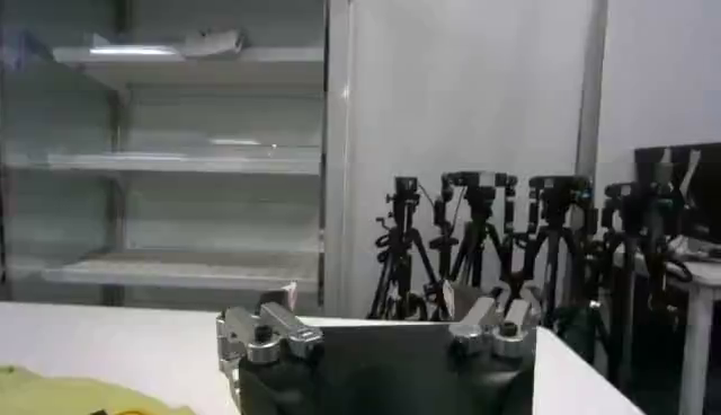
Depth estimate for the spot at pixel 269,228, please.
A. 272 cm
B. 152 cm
B
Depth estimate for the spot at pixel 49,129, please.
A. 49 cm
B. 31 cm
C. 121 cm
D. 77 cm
C
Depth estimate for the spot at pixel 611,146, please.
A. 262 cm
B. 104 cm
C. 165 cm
C
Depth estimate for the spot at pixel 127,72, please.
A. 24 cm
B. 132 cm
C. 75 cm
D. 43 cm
B
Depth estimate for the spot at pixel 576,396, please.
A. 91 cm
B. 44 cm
B
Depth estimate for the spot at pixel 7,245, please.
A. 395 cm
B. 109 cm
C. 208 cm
B
